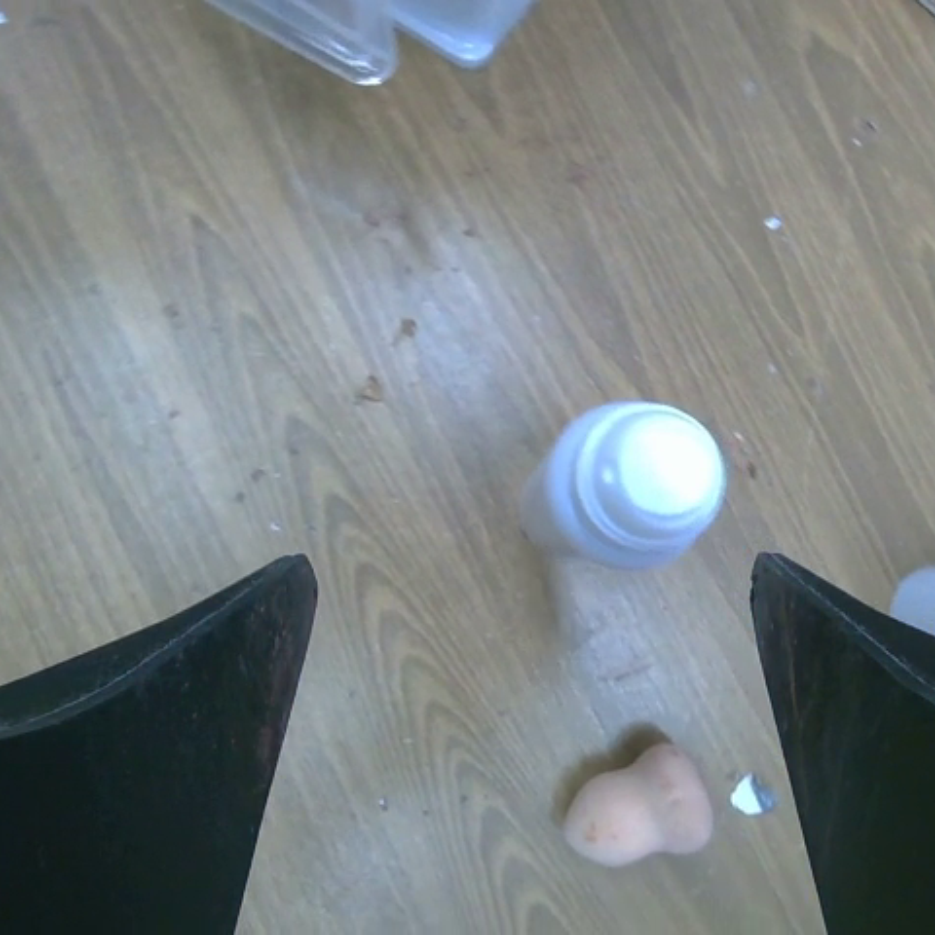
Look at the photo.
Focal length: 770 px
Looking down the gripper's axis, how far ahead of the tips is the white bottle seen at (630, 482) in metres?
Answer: 0.020
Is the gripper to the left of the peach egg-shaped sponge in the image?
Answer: Yes
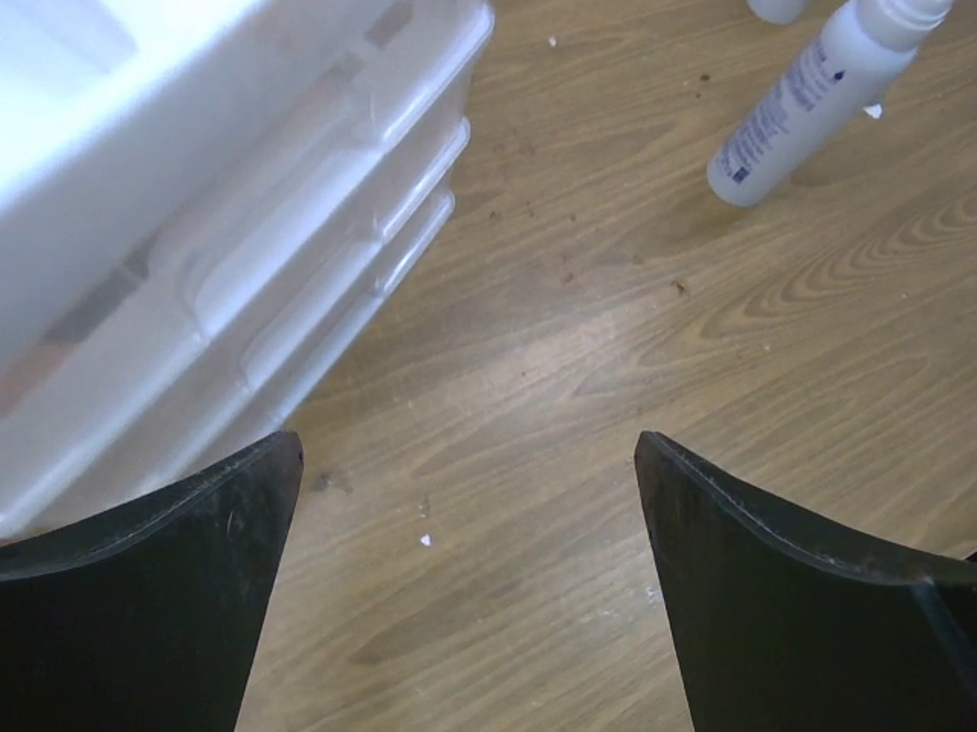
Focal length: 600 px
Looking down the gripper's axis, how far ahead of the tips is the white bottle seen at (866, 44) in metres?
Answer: 0.207
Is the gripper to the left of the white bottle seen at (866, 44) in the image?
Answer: Yes
